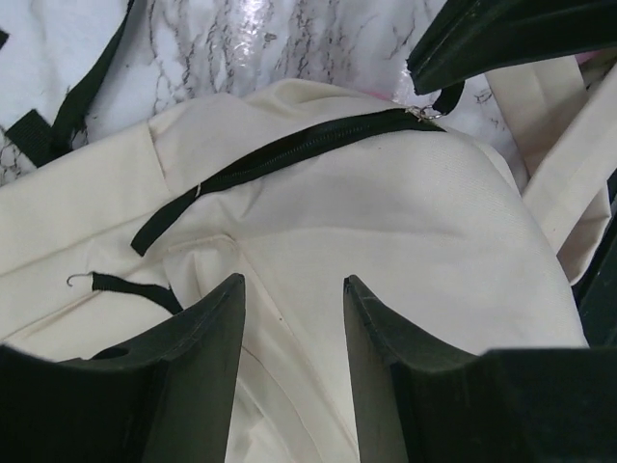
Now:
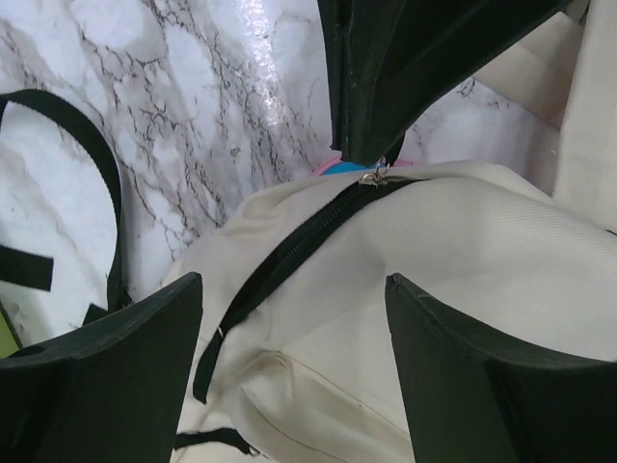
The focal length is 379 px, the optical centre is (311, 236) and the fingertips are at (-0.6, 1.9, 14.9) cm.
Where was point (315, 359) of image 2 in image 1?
[268, 259]
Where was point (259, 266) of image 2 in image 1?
[282, 138]
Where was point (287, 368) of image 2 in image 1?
[235, 258]
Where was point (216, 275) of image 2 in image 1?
[225, 135]
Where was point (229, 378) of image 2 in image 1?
[171, 246]
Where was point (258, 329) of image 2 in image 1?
[234, 206]
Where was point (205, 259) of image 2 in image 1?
[217, 114]
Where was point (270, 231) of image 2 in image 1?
[291, 118]
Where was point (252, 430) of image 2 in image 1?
[188, 297]
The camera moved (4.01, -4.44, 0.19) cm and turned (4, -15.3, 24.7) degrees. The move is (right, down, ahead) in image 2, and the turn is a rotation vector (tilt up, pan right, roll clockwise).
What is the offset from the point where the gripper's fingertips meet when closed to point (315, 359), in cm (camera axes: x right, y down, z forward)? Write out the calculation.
Same point in image 1: (268, 259)
Lens distortion: small
Corrected for the turn = (268, 259) rotated by (-4, 15.3, -24.7) degrees = (386, 280)
Parallax in y = 280 - 359 = -79 px
Pixels from centre = 280 - 236 = 44 px
Depth = (focal length · move down - pixels from centre · move ahead) / parallax = (379 · (-4.44) - 44 · 0.19) / (-79) = (-1682.76 - 8.36) / (-79) = -1691.12 / (-79) = 21.4 cm
Right of the camera = (x - centre x) · depth / focal length = (315 - 311) · 21.4 / 379 = 0.2 cm
Down from the camera = (y - centre y) · depth / focal length = (359 - 236) · 21.4 / 379 = 6.9 cm
Offset = (right, down, depth) - fingertips = (0.2, 6.9, 21.4) - (-0.6, 1.9, 14.9) = (0.8, 5.0, 6.5) cm
Between the fingers? no
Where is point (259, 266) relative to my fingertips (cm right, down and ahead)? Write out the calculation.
Same point in image 1: (282, 138)
Lens distortion: small
Corrected for the turn = (282, 138) rotated by (-4, 15.3, -24.7) degrees = (348, 164)
Parallax in y = 164 - 266 = -102 px
Pixels from centre = 164 - 236 = -72 px
Depth = (focal length · move down - pixels from centre · move ahead) / parallax = (379 · (-4.44) - (-72) · 0.19) / (-102) = (-1682.76 - (-13.68)) / (-102) = -1669.08 / (-102) = 16.4 cm
Right of the camera = (x - centre x) · depth / focal length = (259 - 311) · 16.4 / 379 = -2.3 cm
Down from the camera = (y - centre y) · depth / focal length = (266 - 236) · 16.4 / 379 = 1.3 cm
Offset = (right, down, depth) - fingertips = (-2.3, 1.3, 16.4) - (-0.6, 1.9, 14.9) = (-1.7, -0.6, 1.5) cm
Between the fingers? maybe
